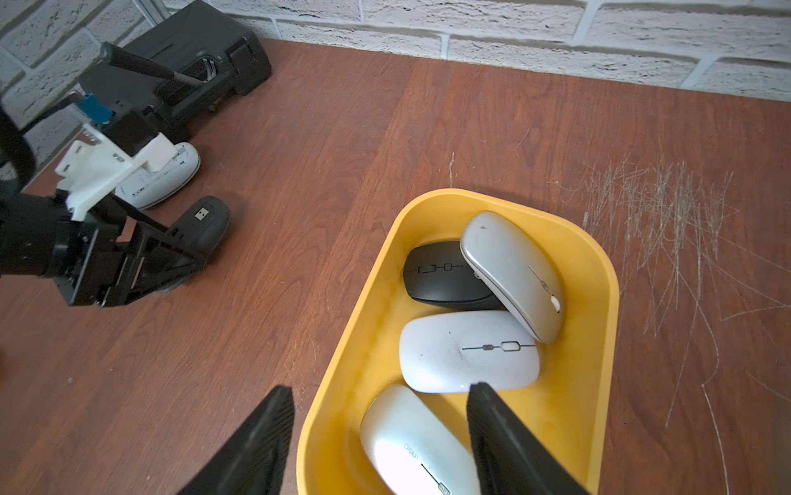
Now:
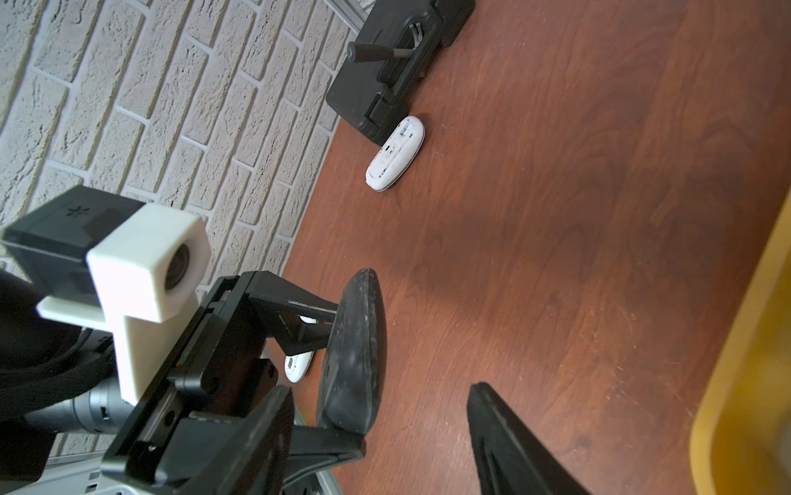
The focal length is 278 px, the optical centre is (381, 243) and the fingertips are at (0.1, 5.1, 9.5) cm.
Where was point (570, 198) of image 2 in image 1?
[300, 254]
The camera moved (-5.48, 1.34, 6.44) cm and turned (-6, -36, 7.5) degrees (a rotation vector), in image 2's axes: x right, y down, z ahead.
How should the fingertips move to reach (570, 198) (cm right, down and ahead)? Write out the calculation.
Same point in image 1: (300, 254)
Lens distortion: small
Without the rotation = (300, 254) rotated by (6, 36, -7.5) degrees = (481, 223)
Shift in x = 481 − 570 = -89 px
Pixels from centre = 481 − 381 = 100 px
Depth = (focal length × move right − pixels from centre × move ahead) / shift = (278 × (-5.48) − 100 × 6.44) / (-89) = (-1523.44 − 644) / (-89) = -2167.44 / (-89) = 24.4 cm
Right of the camera ≈ 16.7 cm
Down from the camera ≈ -3.7 cm
From the fingertips = (right, down, depth) − fingertips = (16.7, -3.7, 24.4) − (0.1, 5.1, 9.5) = (16.6, -8.8, 14.9) cm
Would the fingertips close on that exact spot? no
